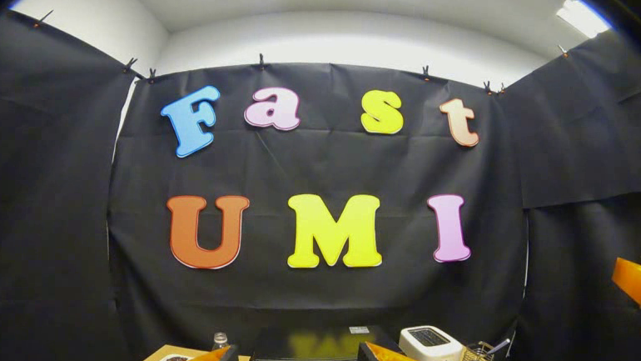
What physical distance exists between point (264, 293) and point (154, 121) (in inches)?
36.22

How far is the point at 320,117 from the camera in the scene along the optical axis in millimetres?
1070

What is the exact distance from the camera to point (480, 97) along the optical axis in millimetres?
1135

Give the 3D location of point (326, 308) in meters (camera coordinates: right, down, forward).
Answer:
(0.026, 0.488, 0.808)

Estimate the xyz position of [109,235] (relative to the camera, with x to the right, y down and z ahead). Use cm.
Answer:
(-79.7, 18.9, 75.4)

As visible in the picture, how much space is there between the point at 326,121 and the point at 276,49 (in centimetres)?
56.0

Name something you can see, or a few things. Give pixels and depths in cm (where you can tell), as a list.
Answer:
- wire basket [477,358]
- toaster [431,347]: 47.4 cm

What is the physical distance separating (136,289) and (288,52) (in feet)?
4.480

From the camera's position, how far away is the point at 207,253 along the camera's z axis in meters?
0.836

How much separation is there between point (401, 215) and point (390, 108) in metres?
0.520

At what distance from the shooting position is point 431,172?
100.2 cm

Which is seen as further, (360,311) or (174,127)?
(174,127)

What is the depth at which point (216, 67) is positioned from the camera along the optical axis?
1.086 m

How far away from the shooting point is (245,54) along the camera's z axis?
3.876ft

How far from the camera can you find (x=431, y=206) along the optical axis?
95.7 centimetres

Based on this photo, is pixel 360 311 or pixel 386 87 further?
pixel 386 87

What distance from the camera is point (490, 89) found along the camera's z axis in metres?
1.218
